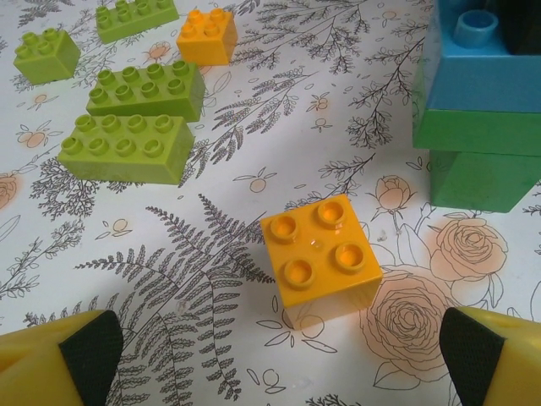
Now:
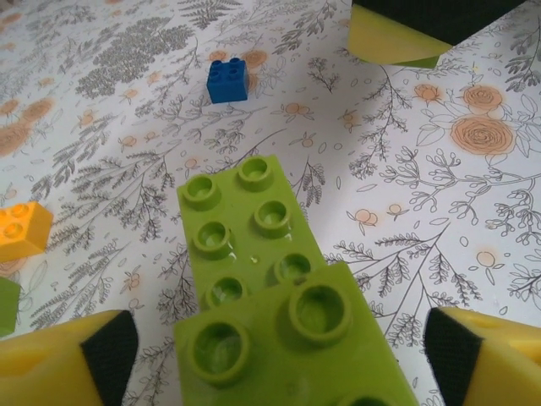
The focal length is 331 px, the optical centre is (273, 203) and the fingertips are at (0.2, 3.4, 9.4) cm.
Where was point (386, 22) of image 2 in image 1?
out of view
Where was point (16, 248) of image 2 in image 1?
[212, 48]
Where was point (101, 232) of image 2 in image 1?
[287, 58]
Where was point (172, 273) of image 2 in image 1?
[364, 105]
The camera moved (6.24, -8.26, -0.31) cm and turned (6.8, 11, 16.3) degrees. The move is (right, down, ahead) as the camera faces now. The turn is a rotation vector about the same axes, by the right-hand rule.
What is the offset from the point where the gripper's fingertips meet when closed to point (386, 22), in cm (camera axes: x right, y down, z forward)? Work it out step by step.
Match in image 1: out of view, so can't triangulate
Estimated depth ≈ 10.2 cm
Right of the camera = (x - centre x) · depth / focal length = (386 - 273) · 10.2 / 331 = 3.5 cm
Down from the camera = (y - centre y) · depth / focal length = (22 - 203) · 10.2 / 331 = -5.6 cm
From the fingertips = (right, down, depth) - fingertips = (3.5, -5.6, 10.2) - (0.2, 3.4, 9.4) = (3.3, -9.0, 0.8) cm
Is that point where the fingertips would close? no
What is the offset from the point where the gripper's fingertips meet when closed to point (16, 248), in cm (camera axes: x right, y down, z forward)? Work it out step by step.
Match in image 1: (212, 48)
Lens distortion: small
With the camera's turn undone = (212, 48) rotated by (-6.8, -11, -16.3) degrees = (111, 117)
Disparity in y = 117 - 248 = -131 px
Pixels from centre = 117 - 203 = -86 px
Depth = (focal length · move down - pixels from centre · move ahead) / disparity = (331 · (-8.26) - (-86) · (-0.31)) / (-131) = (-2734.06 - 26.66) / (-131) = -2760.72 / (-131) = 21.1 cm
Right of the camera ≈ -16.6 cm
Down from the camera ≈ 2.9 cm
From the fingertips = (right, down, depth) - fingertips = (-16.6, 2.9, 21.1) - (0.2, 3.4, 9.4) = (-16.8, -0.5, 11.7) cm
Is that point where the fingertips would close? no
